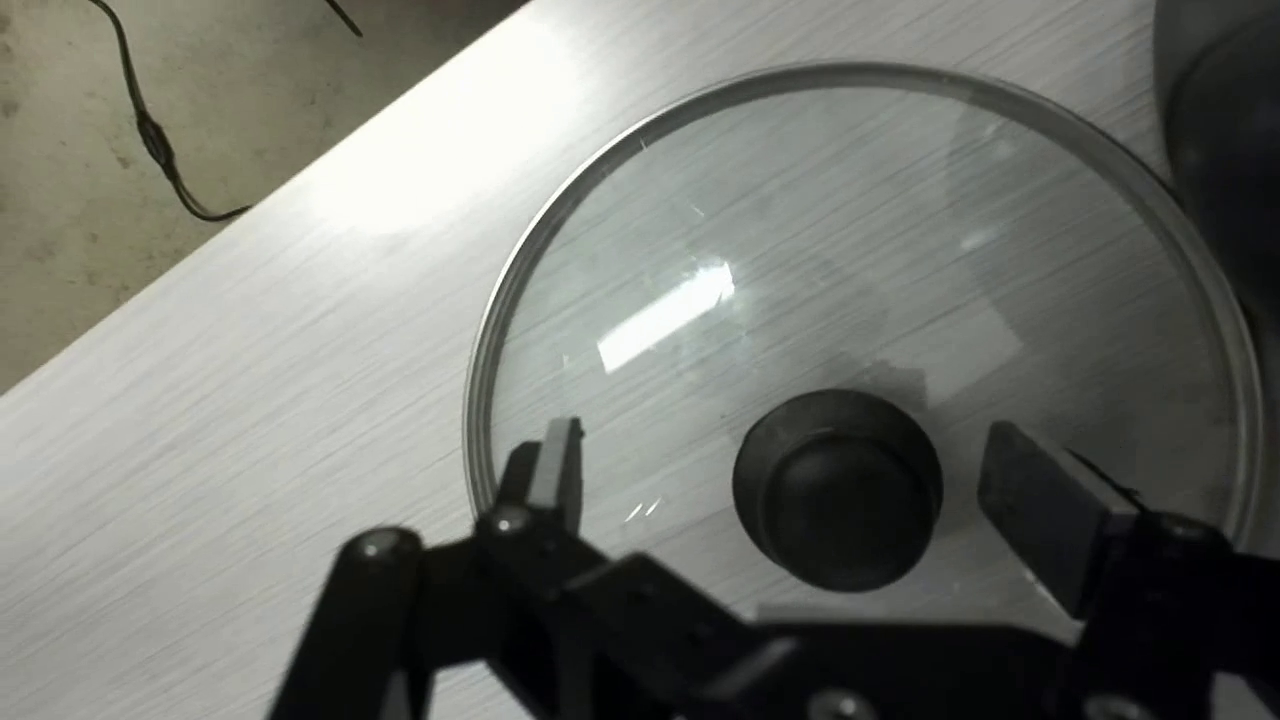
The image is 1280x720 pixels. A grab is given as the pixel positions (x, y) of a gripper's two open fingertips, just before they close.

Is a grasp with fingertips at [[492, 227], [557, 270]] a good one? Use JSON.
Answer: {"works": true}

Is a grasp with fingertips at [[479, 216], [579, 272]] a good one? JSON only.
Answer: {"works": true}

